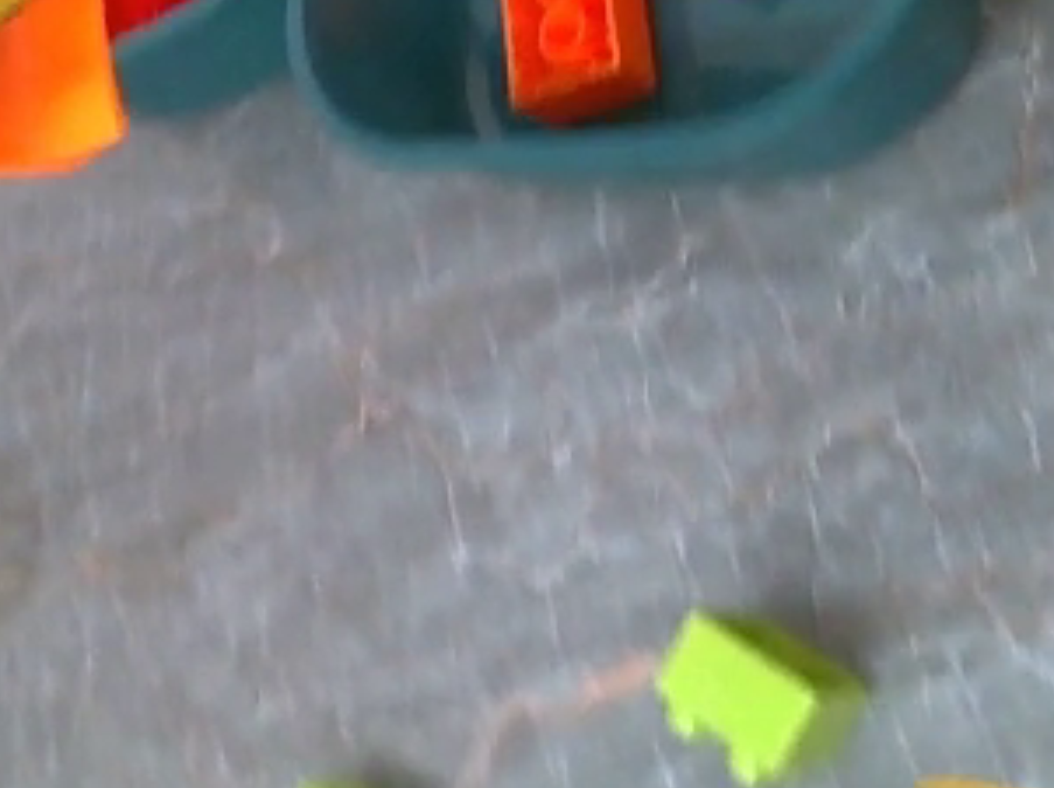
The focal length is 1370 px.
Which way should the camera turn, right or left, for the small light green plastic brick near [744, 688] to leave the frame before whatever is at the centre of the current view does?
left
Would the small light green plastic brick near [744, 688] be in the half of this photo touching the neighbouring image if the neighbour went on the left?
no
